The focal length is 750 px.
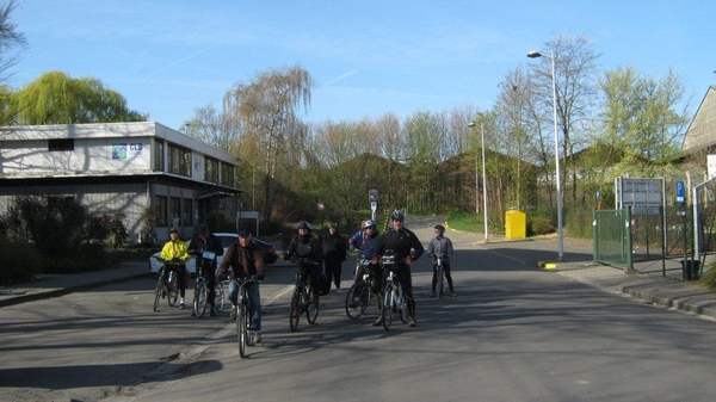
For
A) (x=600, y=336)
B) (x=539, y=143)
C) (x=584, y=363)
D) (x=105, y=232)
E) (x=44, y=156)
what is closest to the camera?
(x=584, y=363)

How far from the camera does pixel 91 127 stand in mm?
40156

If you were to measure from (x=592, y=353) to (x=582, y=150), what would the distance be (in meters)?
40.4

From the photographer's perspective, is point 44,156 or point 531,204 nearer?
point 44,156

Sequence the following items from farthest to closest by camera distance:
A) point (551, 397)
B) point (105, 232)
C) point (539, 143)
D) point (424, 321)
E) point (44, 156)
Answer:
point (539, 143) → point (44, 156) → point (105, 232) → point (424, 321) → point (551, 397)

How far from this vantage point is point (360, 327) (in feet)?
40.3

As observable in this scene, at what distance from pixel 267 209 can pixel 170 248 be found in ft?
122

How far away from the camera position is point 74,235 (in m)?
25.9

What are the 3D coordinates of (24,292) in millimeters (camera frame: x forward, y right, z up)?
(17969, -7946, -2189)

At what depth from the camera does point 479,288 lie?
18906 millimetres

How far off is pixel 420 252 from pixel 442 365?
3.40 meters

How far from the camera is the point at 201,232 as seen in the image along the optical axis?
14.2m

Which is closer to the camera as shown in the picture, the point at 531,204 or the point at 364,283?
the point at 364,283

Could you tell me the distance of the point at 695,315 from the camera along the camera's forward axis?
1371 centimetres

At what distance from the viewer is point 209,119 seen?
6662cm

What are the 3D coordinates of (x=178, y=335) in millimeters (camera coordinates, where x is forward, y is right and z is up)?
(11812, -2813, -2112)

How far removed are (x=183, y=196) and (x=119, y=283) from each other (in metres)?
24.1

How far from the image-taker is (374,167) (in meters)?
59.3

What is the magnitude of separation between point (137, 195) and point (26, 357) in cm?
3106

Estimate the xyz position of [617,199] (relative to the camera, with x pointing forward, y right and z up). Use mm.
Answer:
(24812, 8538, 39)

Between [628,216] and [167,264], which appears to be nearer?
[167,264]

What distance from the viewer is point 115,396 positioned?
7.86 m

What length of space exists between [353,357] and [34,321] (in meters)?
7.13
